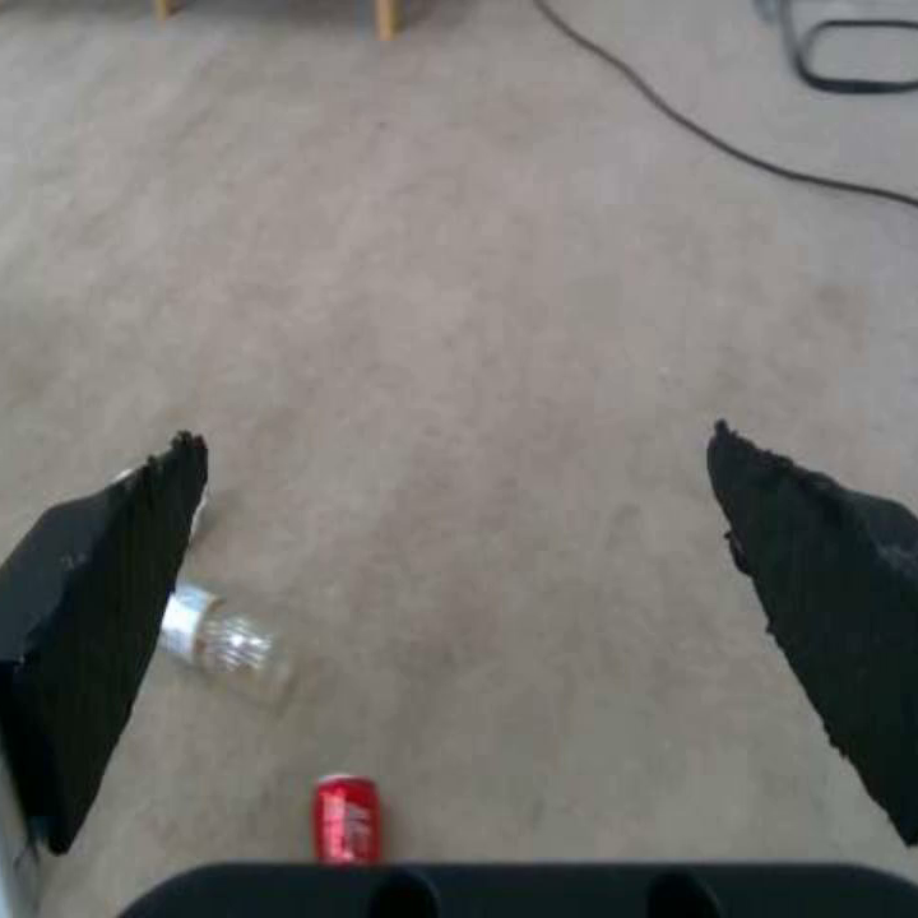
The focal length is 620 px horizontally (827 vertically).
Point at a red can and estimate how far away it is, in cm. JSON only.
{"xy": [344, 801], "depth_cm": 45.8}
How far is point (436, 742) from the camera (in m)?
0.520
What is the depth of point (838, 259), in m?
0.727
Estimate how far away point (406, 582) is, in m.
0.606
